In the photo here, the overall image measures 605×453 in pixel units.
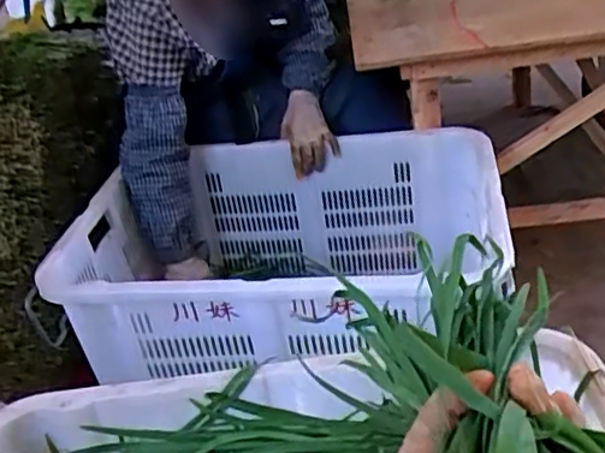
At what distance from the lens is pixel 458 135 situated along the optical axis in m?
1.300

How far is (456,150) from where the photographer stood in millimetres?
1317

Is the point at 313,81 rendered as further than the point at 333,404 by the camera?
Yes

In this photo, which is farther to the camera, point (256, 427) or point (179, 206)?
point (179, 206)

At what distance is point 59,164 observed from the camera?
1.263m

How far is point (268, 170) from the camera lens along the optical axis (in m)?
1.343

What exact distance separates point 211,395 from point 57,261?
40.7 centimetres

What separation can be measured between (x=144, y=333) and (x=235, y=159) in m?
0.425

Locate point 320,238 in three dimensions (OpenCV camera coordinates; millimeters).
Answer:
(36, 24, 1416)

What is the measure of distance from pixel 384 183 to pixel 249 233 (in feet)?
0.952

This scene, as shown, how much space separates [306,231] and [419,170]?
253mm

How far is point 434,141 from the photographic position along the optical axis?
1298mm

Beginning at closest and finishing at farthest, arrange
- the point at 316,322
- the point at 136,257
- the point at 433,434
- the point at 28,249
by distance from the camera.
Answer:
1. the point at 433,434
2. the point at 316,322
3. the point at 28,249
4. the point at 136,257

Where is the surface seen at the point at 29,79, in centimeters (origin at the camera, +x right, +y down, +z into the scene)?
(-45.8, -24.6, 120.2)

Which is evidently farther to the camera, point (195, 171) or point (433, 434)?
point (195, 171)

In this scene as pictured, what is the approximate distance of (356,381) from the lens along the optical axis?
80.7 cm

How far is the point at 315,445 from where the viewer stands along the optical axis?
2.624ft

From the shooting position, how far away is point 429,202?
138.0 centimetres

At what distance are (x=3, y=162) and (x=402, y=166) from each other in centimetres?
68.9

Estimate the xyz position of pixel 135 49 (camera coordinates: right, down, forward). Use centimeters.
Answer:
(-27.2, -28.8, 116.3)

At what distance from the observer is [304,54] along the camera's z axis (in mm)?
1319

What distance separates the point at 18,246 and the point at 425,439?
961 mm

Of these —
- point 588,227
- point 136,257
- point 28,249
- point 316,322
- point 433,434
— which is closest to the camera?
point 433,434
